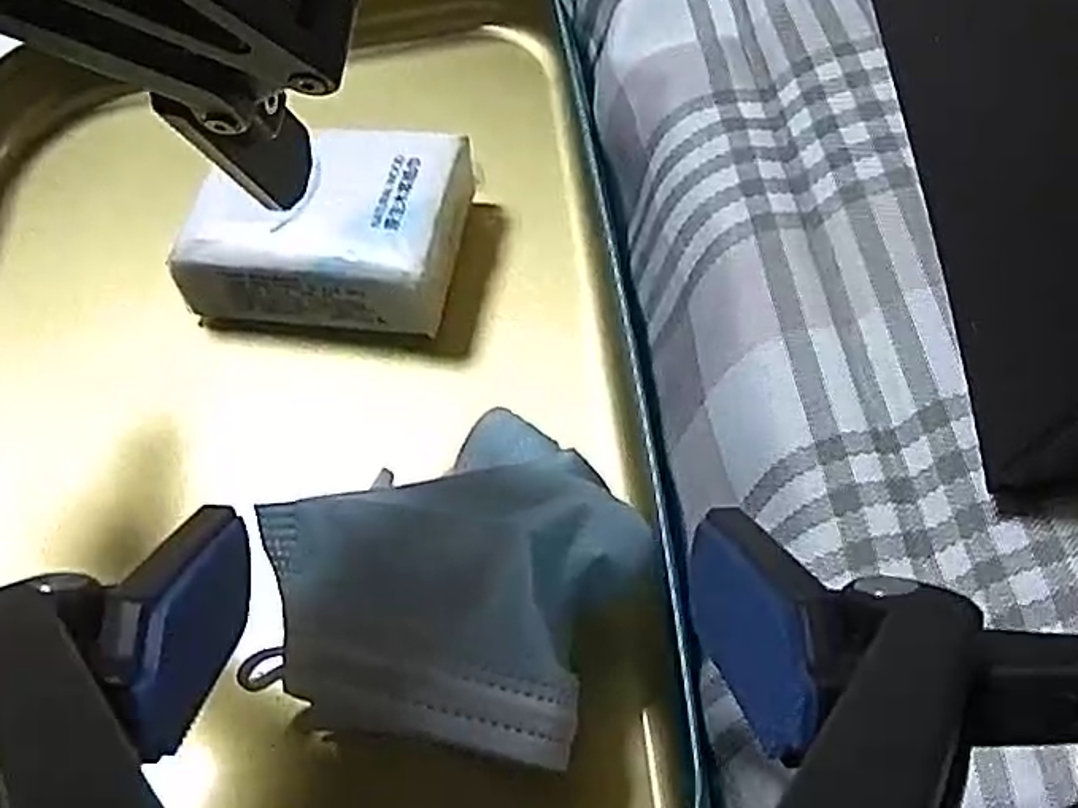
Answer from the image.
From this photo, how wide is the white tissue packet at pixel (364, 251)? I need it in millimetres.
Just about 74 mm.
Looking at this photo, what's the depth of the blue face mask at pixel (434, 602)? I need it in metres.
About 0.208 m from the camera.
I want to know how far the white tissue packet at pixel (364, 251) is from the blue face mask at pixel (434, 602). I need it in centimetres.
Around 10.9 cm, point to point.
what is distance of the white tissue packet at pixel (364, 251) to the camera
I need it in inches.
Close to 11.6 in.
